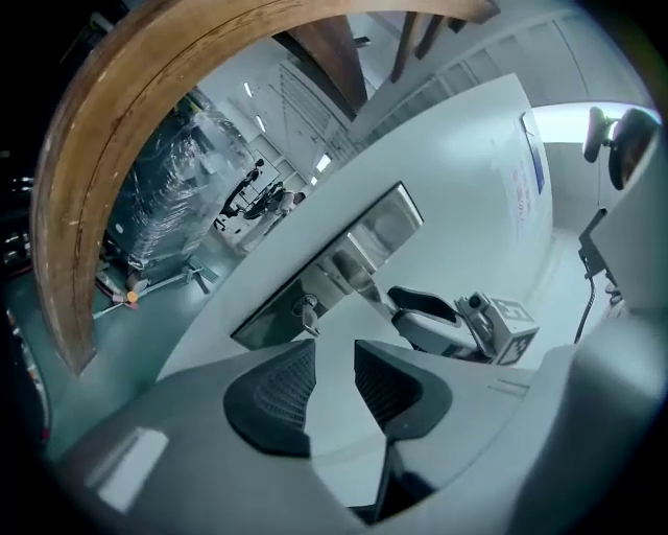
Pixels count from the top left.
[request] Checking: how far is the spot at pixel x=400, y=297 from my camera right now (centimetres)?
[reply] That's 18.9 centimetres.
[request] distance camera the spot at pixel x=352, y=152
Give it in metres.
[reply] I'd estimate 2.396 metres.
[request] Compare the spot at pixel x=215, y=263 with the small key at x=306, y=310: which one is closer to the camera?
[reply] The small key at x=306, y=310 is nearer the lens.
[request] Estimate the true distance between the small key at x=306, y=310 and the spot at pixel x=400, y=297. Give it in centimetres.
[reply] Straight line: 11.9 centimetres.
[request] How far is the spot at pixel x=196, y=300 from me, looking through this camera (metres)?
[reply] The spot at pixel x=196, y=300 sits about 1.026 metres away.
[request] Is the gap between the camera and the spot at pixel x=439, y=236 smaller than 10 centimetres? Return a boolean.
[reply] False
